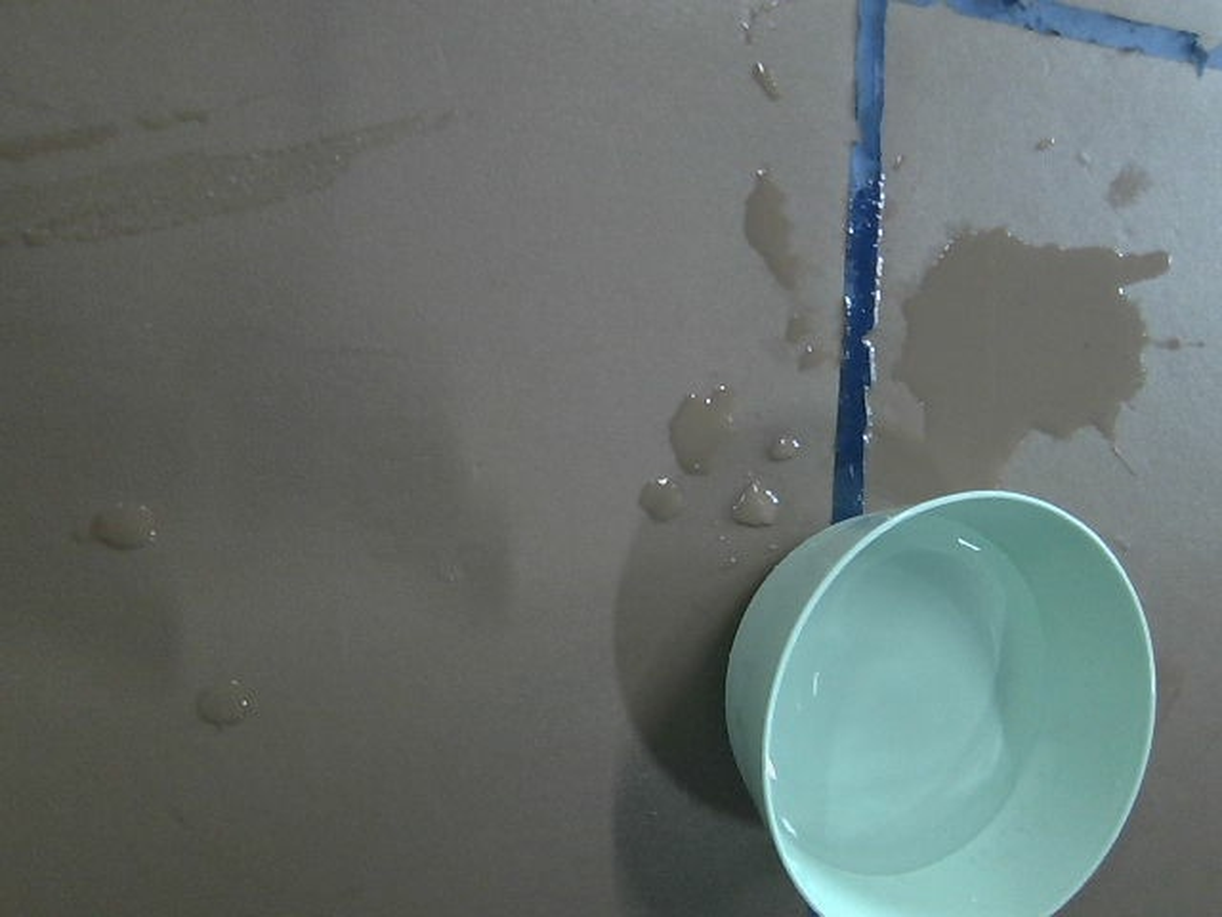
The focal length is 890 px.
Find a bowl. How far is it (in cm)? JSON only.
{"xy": [940, 679], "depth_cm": 25.9}
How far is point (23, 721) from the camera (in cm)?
19.6
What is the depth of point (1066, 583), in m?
0.245
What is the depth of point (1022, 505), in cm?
22.2
